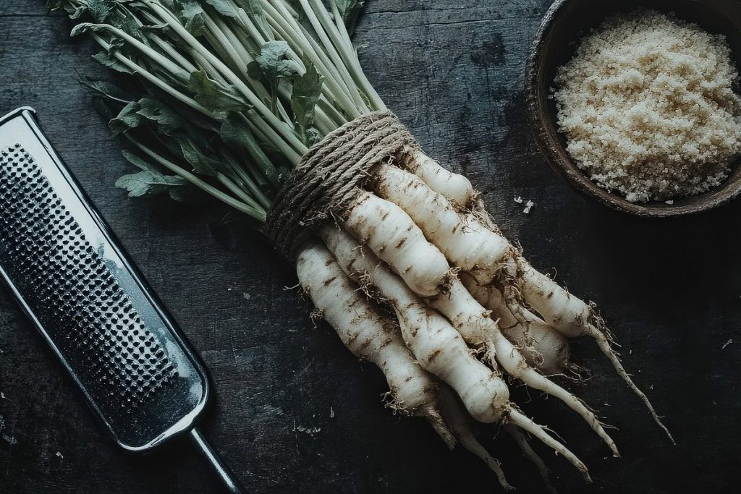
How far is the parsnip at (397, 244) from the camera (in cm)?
57.3
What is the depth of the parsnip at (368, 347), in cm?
59.5
